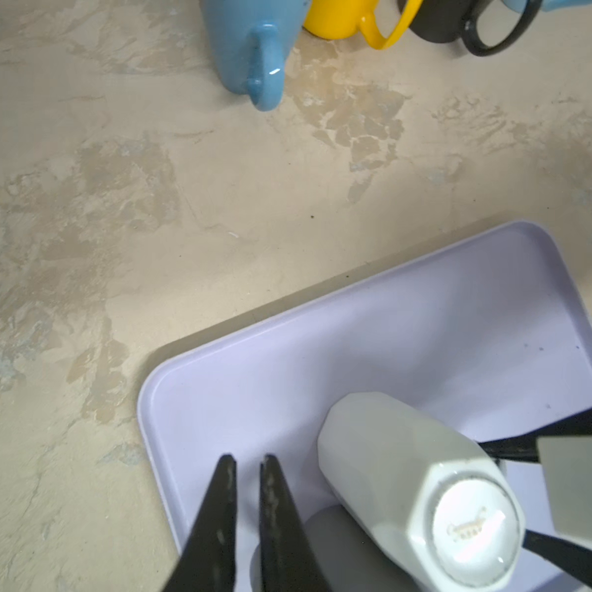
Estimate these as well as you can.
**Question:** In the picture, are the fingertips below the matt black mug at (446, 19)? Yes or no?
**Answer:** Yes.

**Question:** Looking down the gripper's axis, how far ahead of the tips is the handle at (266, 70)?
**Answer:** 0.179 meters.

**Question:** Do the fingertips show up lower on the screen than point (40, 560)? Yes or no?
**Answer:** No.

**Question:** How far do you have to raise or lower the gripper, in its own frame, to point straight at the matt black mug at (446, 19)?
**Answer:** 0.156 meters up.

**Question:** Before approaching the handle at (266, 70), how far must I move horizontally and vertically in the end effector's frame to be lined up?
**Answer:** 0.007 meters right; 0.107 meters up.

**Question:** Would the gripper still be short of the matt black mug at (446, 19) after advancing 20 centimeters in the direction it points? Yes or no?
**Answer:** yes

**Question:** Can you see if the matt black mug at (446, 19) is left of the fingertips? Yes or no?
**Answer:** no

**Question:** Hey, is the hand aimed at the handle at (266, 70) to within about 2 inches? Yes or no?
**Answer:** no

